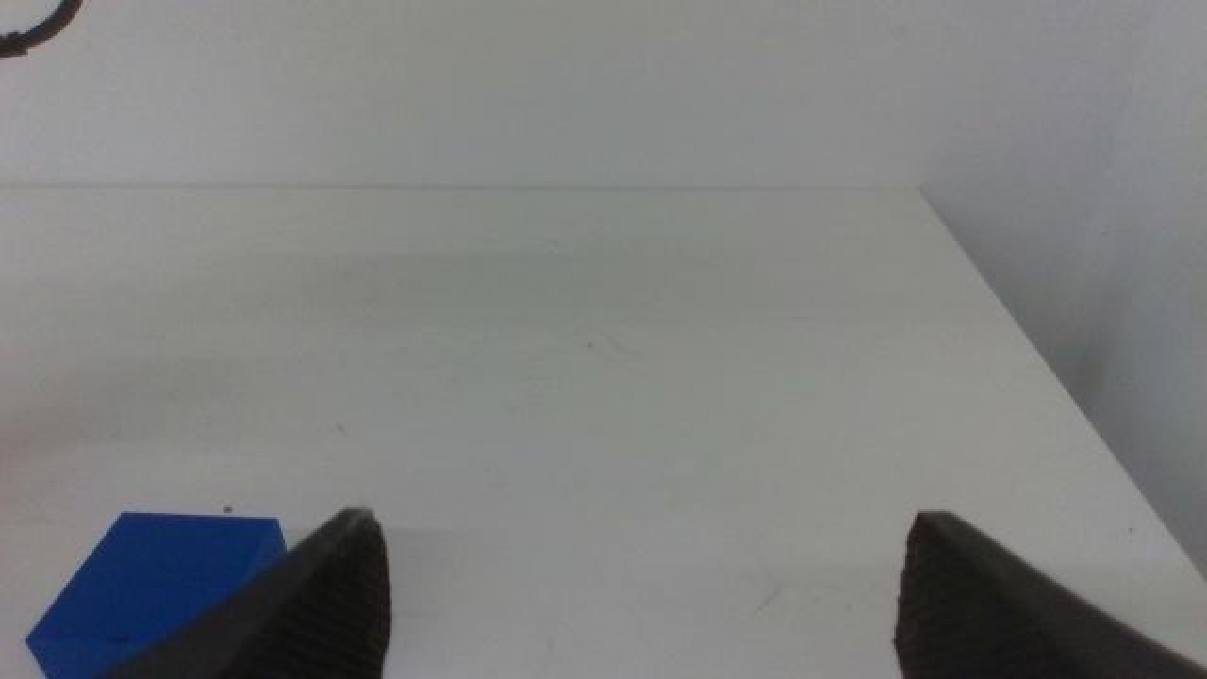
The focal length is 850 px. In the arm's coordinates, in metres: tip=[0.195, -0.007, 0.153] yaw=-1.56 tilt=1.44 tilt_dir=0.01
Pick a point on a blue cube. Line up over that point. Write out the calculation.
Blue cube: at (170, 563)
Spot straight below the gripper: below the image
Offset right in the image ≈ -0.133 m
Offset up in the image ≈ 0.098 m
Image right, in the arm's axes = (cos(yaw), sin(yaw)) = (cos(-1.56), sin(-1.56)) = (0.011, -1.000)
Image up, in the arm's axes = (-sin(yaw), cos(yaw)) = (1.000, 0.011)
Move = offset right · image right + offset up · image up = -0.133 · (0.011, -1.000) + 0.098 · (1.000, 0.011) = (0.097, 0.134) m
New position = tip + move = (0.195, -0.007) + (0.097, 0.134) = (0.292, 0.127) m
Length of the move = √(0.097² + 0.134²) = 0.165 m
Already lined up (within 0.02 m)? 0.165 ≥ 0.02, so no
